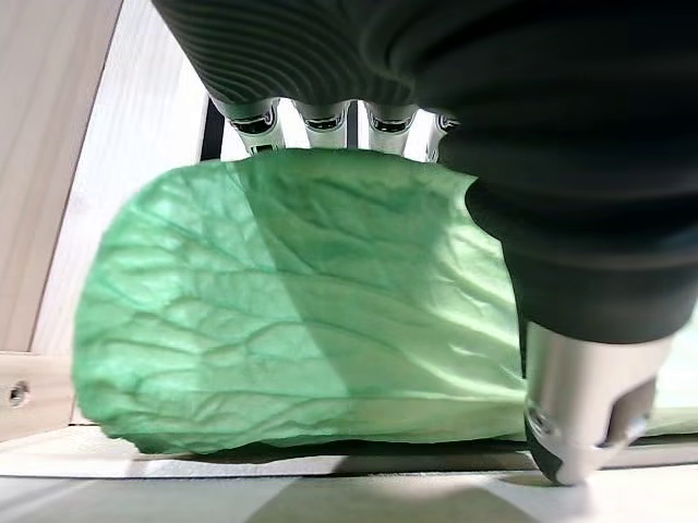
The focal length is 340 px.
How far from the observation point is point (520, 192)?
51 mm

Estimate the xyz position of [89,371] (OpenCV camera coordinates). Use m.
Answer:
(-0.062, 0.021, 0.080)

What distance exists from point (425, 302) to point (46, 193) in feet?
0.570

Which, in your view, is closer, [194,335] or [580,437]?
[580,437]

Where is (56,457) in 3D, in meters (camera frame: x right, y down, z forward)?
(-0.080, 0.046, 0.090)

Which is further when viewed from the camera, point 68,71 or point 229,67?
point 68,71

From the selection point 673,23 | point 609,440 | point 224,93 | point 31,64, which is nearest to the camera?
point 673,23

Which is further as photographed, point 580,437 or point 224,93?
point 224,93

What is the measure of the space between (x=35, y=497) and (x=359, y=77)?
0.110 metres

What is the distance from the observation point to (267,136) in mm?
110

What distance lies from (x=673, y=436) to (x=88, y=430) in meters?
0.183

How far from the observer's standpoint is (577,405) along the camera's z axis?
62mm

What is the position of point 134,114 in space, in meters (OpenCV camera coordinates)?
(-0.124, -0.094, 0.190)

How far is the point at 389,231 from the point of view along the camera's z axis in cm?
9.1

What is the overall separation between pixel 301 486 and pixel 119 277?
0.229ft

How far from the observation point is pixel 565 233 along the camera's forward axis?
0.155ft

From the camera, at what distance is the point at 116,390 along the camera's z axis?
0.080 meters

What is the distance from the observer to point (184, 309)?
3.47 inches

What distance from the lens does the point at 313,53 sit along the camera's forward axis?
68mm

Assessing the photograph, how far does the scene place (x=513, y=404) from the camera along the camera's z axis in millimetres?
90

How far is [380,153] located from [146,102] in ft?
0.560

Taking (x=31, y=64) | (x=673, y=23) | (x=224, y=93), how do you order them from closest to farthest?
(x=673, y=23)
(x=224, y=93)
(x=31, y=64)

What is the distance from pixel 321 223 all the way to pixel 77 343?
6.6 centimetres
